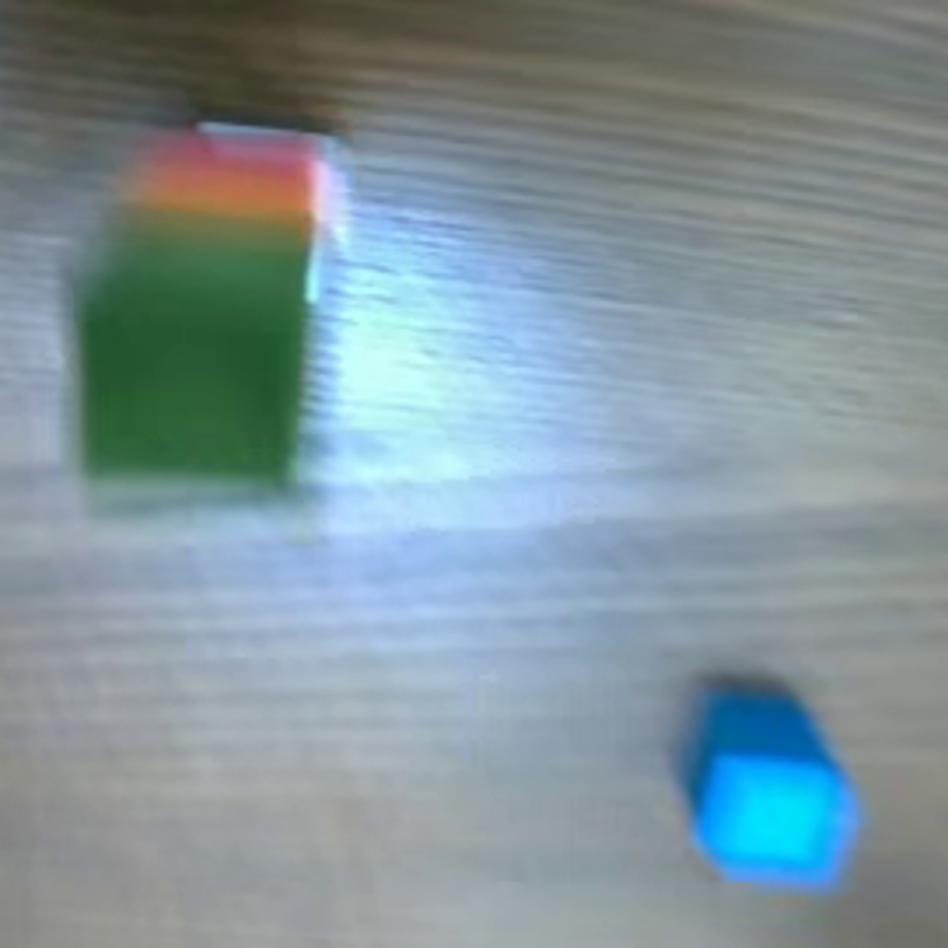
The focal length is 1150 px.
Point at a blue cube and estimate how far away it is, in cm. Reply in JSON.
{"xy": [767, 788], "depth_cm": 24.3}
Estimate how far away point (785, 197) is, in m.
0.222
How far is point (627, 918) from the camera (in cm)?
29.3
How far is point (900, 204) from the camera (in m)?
0.222
